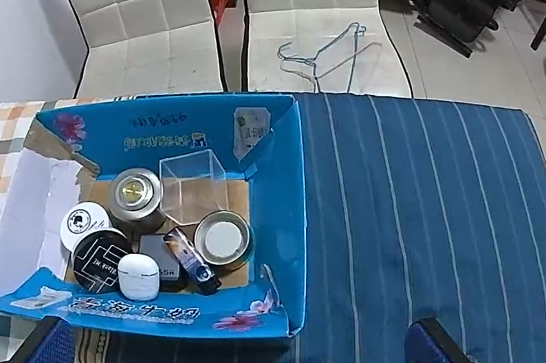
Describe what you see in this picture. An open blue cardboard box holding several small containers sits on a table with a striped dark blue cloth, with two pale chairs behind it.
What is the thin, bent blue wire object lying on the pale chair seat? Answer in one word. Hanger
Is the silver-rimmed jar at pixel (222,238)'s width under 10 cm? (yes/no) Yes.
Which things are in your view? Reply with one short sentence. I see a blue box, metal tins, a clear plastic container, a white case, a dark tube, round lidded containers, a striped cloth, chairs and wire hangers.
